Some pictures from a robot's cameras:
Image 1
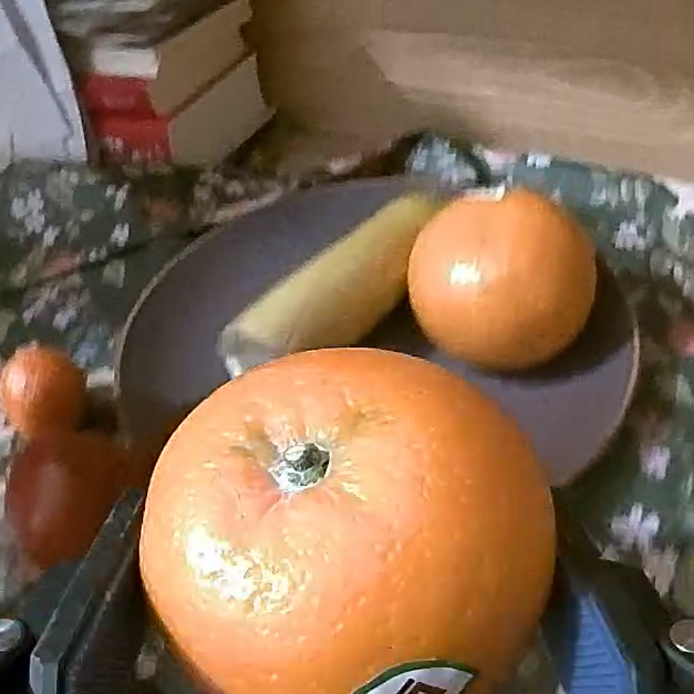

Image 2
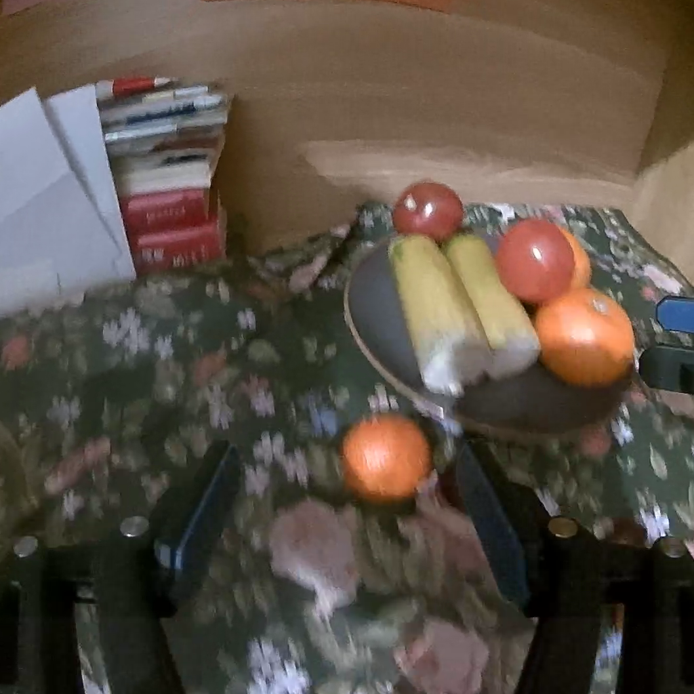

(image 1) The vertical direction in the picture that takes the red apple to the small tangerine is up.
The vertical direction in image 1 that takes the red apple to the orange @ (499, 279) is up.
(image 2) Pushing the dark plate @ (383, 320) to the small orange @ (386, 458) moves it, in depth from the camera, closer
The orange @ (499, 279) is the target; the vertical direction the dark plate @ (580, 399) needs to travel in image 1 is up.
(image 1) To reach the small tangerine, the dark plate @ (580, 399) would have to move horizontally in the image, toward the left.
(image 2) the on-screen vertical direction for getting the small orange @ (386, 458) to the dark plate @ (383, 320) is up
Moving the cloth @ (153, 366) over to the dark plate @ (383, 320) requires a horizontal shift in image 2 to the right.
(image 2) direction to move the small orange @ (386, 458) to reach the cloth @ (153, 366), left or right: left
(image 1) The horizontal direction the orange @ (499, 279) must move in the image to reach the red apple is left.
